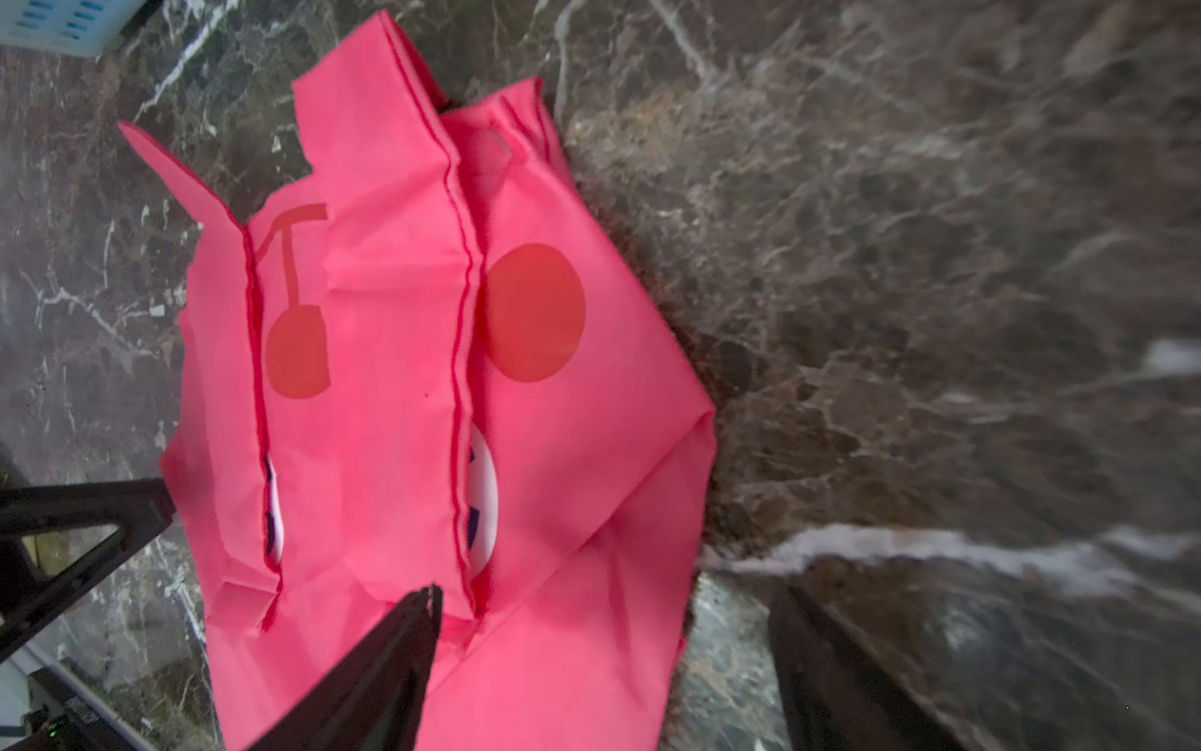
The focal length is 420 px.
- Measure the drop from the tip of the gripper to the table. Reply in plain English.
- I'd estimate 3.0 cm.
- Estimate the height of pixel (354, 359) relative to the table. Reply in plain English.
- It's 1.7 cm up.
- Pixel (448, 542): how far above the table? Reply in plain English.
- Its height is 1.8 cm.
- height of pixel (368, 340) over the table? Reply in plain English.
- Its height is 1.6 cm.
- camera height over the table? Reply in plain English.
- It's 11.3 cm up.
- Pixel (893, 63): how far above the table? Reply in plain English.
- It's 0.0 cm up.
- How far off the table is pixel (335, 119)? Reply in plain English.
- It's 1.6 cm up.
